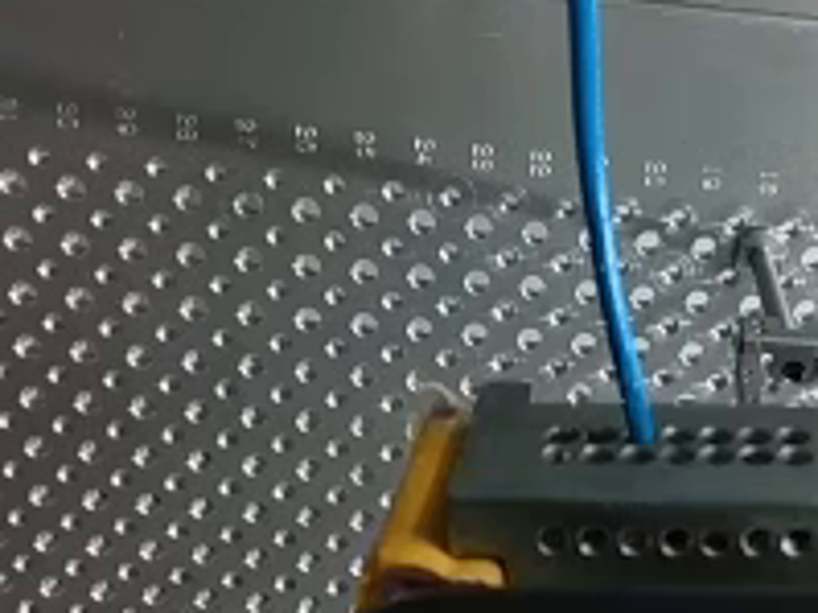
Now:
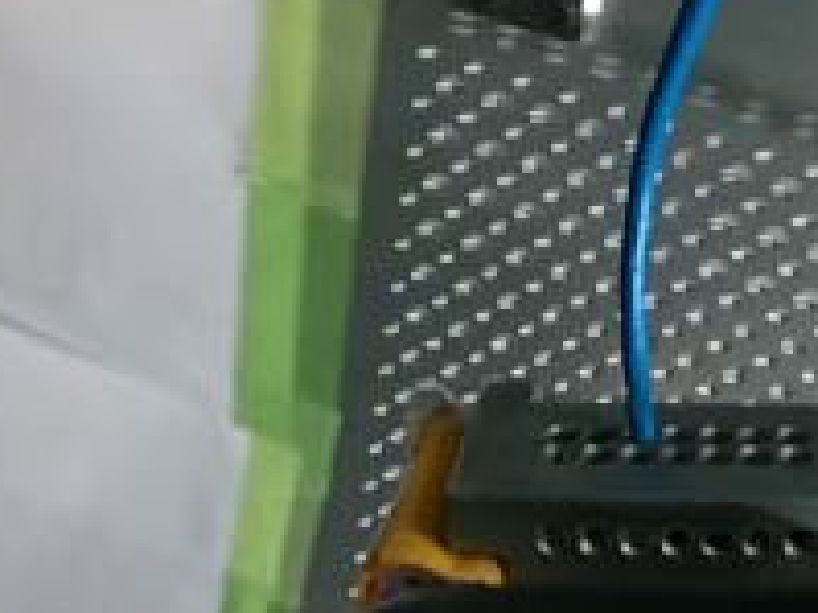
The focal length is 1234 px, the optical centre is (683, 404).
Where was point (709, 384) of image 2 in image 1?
[176, 428]
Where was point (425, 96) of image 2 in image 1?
out of view
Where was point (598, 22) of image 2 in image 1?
out of view
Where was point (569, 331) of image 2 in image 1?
[2, 405]
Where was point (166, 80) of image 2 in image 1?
out of view
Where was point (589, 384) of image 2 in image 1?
[45, 459]
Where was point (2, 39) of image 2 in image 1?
out of view
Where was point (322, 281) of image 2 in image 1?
out of view
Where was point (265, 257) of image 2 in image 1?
out of view
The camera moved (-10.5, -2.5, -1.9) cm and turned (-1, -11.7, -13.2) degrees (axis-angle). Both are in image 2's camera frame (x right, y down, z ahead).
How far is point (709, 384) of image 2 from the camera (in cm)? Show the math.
Same point in image 1: (176, 428)
Lens distortion: small
Without the rotation = (176, 428) rotated by (1, 11.7, 13.2) degrees = (459, 324)
Shift in x = 459 - 709 = -250 px
Pixels from centre = 459 - 683 = -224 px
Depth = (focal length * move right - pixels from centre * move ahead) / shift = (1234 * (-10.5) - (-224) * (-1.9)) / (-250) = (-12957 - 425.6) / (-250) = -13382.6 / (-250) = 53.5 cm
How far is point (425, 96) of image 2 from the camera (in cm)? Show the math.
Same point in image 1: out of view, so can't triangulate
Depth by eye: about 53.2 cm
